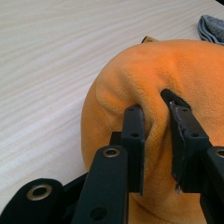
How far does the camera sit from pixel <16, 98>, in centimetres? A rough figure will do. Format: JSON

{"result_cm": 19}

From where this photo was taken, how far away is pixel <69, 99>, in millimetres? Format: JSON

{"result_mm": 197}

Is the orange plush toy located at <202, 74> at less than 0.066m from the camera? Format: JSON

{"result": false}

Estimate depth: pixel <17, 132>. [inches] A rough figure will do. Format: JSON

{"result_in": 7}

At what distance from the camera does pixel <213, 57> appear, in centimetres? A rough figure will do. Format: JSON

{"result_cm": 12}

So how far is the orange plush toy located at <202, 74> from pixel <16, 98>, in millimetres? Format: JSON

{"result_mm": 156}

